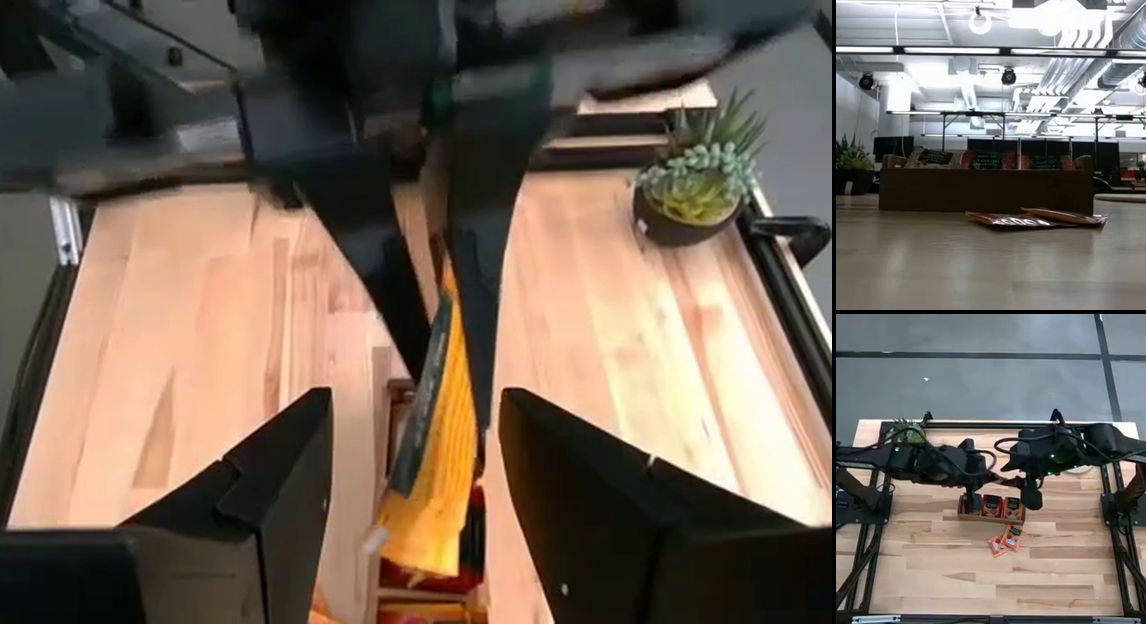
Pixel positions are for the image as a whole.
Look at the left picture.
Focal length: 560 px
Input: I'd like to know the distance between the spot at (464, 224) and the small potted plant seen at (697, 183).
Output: 0.509 metres
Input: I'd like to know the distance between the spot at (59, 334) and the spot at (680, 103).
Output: 0.758 metres
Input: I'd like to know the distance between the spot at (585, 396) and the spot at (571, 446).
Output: 0.478 metres
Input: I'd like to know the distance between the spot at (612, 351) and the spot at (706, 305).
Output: 0.116 metres
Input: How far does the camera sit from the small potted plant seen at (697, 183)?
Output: 0.560 metres
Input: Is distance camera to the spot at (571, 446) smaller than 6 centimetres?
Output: no
